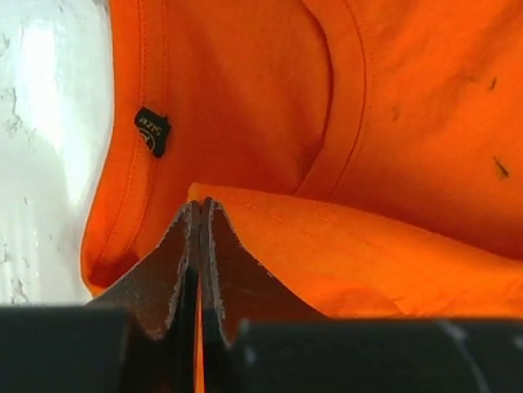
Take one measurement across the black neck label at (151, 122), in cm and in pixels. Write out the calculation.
Real span ≈ 1.8 cm
Opposite edges: (143, 107), (164, 145)
Span in pixels = √((164 - 143)² + (145 - 107)²) = 43 px
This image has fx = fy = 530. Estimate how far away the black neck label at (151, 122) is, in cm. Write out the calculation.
Depth = focal length × real span / span in pixels = 530 × 1.8 / 43 = 22.2 cm
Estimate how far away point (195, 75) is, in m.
0.222
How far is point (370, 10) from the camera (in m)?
0.223
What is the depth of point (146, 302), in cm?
8.1
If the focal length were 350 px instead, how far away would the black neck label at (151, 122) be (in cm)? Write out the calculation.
Depth = focal length × real span / span in pixels = 350 × 1.8 / 43 = 14.7 cm
